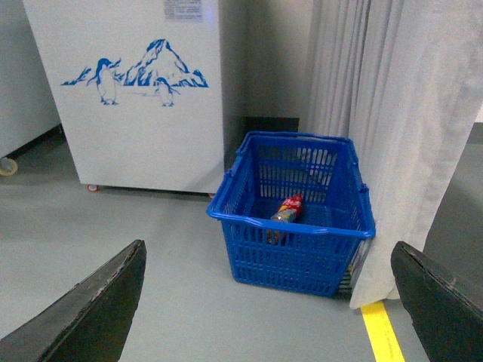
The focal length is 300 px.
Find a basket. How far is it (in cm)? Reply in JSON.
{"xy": [290, 260], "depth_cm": 66.6}
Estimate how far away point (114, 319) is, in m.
0.080
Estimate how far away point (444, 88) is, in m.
0.421
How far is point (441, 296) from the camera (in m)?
0.078
